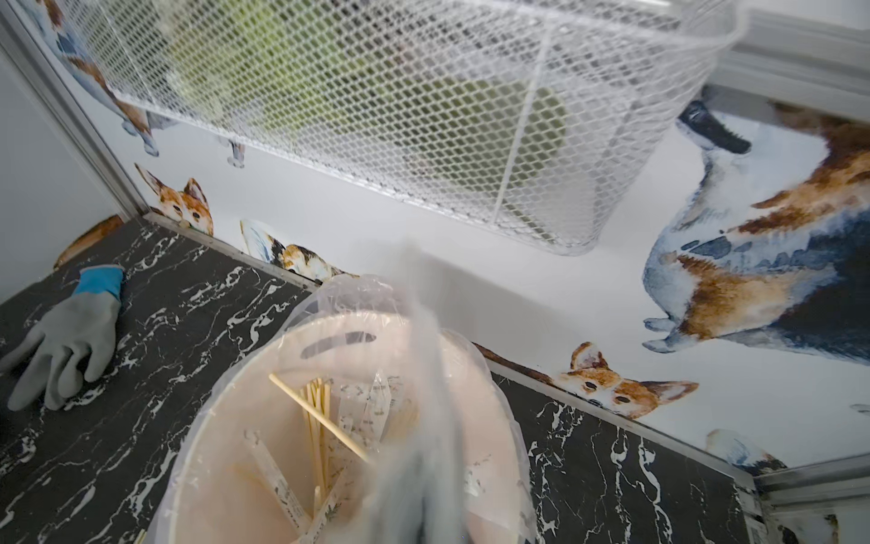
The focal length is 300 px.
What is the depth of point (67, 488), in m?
0.35
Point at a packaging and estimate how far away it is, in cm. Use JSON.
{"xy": [397, 395], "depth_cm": 26.1}
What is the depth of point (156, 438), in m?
0.39
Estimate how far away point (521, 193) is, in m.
0.18
